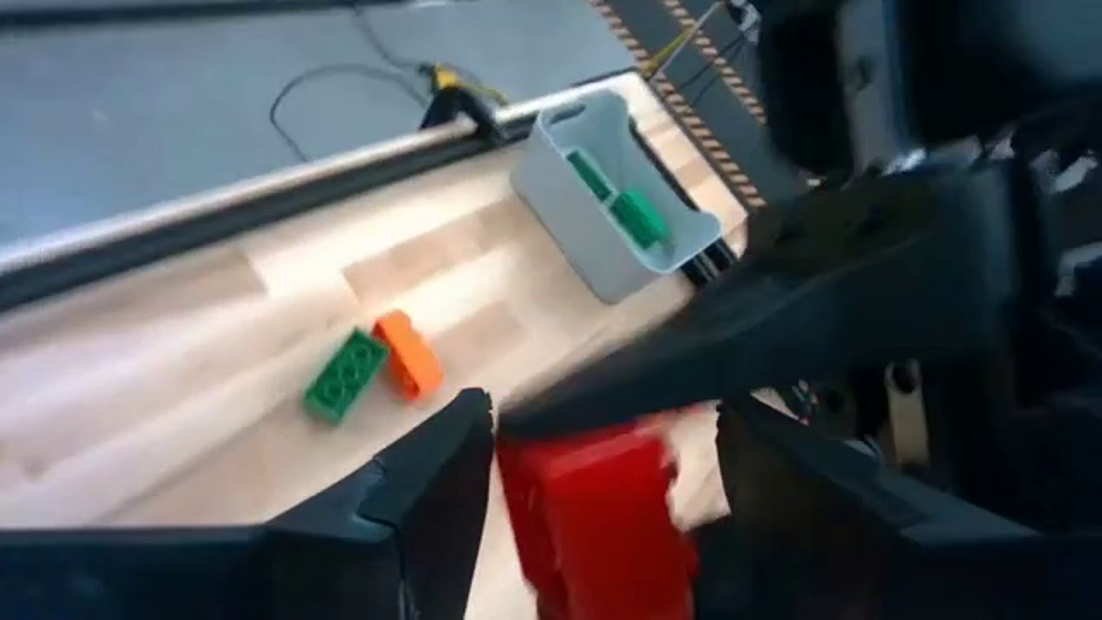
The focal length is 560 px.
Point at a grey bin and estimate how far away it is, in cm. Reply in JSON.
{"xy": [617, 266], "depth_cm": 52.3}
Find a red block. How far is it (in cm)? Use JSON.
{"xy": [606, 551], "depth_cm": 8.9}
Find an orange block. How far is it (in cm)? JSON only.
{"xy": [415, 367], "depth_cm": 40.5}
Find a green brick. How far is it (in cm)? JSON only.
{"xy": [350, 371], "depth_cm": 39.4}
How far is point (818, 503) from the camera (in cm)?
7.1
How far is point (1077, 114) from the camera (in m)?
0.082
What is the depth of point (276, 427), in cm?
37.3
